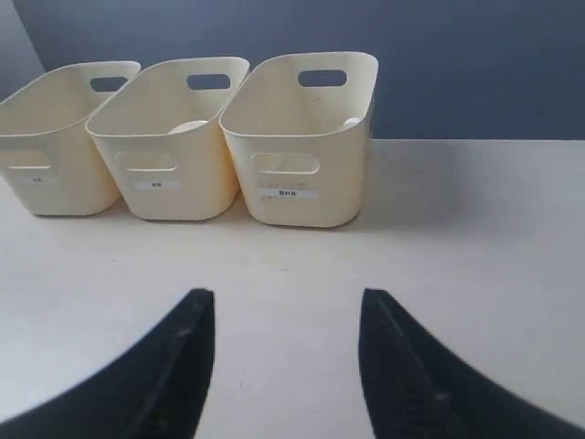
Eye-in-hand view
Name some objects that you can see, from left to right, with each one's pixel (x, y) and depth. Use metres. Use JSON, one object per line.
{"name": "cream plastic storage bin", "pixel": [48, 159], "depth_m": 0.593}
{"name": "cream plastic storage bin", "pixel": [161, 139], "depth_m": 0.526}
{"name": "white object", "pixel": [186, 126], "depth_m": 0.775}
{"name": "cream plastic storage bin", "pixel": [296, 130], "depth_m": 0.739}

